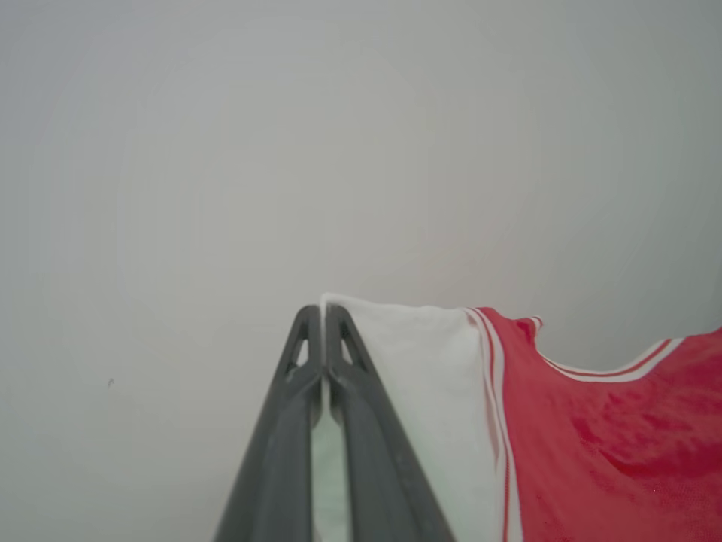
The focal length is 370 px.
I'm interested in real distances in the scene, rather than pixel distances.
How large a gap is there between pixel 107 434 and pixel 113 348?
0.08 m

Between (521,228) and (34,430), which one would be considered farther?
(521,228)

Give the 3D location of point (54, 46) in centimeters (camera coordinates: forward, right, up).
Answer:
(27.4, -26.0, 19.2)

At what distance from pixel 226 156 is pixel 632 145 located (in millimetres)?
466

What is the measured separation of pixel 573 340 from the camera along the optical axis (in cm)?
44.2

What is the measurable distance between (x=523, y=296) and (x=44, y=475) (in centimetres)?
50.8

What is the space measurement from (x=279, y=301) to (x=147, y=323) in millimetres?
127

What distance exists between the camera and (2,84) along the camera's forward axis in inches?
10.42

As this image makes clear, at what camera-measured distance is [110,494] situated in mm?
336

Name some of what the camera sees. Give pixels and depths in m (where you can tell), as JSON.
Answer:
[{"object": "garment", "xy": [641, 452]}, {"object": "plain pale wall", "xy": [145, 150], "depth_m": 0.314}]

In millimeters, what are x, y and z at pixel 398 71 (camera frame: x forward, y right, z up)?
(385, 40, 210)

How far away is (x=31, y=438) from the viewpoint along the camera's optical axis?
297mm

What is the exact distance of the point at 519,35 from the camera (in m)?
0.42

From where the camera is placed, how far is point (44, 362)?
297 millimetres

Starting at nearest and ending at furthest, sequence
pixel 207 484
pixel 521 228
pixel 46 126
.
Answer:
pixel 46 126, pixel 207 484, pixel 521 228

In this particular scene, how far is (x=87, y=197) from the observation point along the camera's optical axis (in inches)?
11.82

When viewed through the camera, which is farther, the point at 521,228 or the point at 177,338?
the point at 521,228

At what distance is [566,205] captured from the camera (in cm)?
44.4
